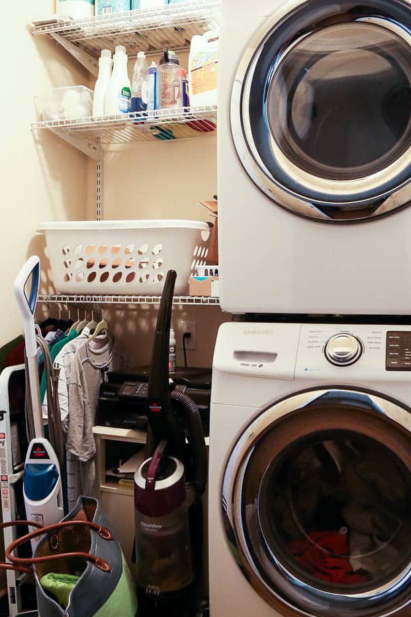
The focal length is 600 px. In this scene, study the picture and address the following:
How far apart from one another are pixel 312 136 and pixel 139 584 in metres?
1.33

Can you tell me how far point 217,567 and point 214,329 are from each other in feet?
3.75

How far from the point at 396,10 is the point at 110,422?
1.53 m

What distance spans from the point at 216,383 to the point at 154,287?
2.21 ft

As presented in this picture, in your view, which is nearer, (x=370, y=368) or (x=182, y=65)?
(x=370, y=368)

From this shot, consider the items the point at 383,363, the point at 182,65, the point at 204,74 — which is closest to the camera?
the point at 383,363

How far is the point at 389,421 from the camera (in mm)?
1365

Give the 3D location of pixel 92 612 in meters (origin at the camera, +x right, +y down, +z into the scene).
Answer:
(-0.29, 0.77, 1.51)

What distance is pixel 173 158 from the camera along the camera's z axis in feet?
8.77

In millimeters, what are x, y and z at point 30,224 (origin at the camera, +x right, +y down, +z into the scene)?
(-705, -338, 2423)

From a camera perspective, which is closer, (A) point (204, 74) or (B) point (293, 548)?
(B) point (293, 548)

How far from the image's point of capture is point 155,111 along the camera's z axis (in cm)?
225

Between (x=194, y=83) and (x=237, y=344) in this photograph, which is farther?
(x=194, y=83)

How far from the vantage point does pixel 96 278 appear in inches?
86.9

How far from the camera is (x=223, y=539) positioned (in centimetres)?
151

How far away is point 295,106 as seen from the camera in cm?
154

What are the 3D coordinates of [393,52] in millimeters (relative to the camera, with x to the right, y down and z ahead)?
(450, -613, 1441)

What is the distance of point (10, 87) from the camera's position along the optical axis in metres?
2.29

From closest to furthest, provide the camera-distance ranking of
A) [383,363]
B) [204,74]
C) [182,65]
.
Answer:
[383,363] → [204,74] → [182,65]

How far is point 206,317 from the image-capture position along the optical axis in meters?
2.53

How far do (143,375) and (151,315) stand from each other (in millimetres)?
532

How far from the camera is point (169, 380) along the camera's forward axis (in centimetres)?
177

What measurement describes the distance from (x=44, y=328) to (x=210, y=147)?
3.41 feet
